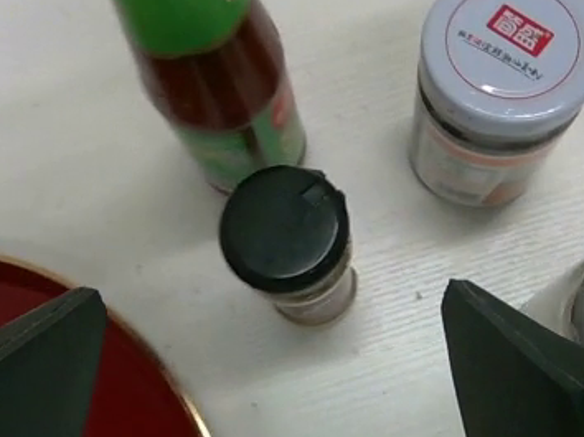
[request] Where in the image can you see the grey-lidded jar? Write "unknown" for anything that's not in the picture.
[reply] (505, 83)
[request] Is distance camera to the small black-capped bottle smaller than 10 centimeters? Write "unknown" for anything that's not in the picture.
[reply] Nope
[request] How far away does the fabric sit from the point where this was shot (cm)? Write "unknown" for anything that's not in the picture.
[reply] unknown
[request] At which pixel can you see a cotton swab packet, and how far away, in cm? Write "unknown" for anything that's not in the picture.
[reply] unknown
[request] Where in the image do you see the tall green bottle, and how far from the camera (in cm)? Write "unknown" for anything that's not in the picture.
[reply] (188, 2), 17.6 centimeters
